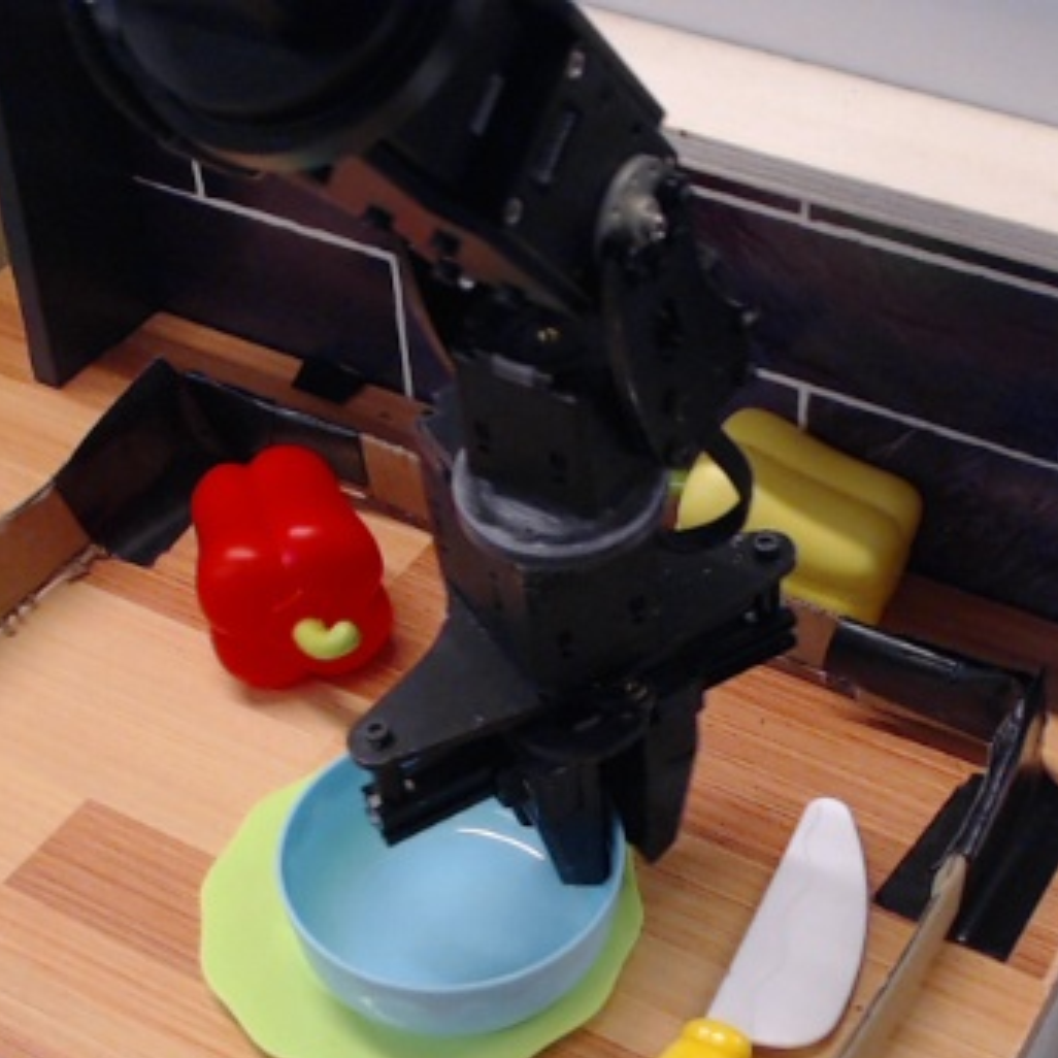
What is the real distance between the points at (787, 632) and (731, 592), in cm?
3.0
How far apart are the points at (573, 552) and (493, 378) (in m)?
0.034
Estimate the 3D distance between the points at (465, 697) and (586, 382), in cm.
8.4
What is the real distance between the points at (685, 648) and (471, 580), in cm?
5.2
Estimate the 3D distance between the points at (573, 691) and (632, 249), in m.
0.107
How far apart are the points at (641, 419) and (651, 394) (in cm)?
0.5
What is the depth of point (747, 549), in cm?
39.4
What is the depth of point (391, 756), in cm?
36.4
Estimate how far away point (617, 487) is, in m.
0.335
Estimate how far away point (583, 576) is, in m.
0.351
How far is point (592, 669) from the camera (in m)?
0.372
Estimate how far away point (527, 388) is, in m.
0.317
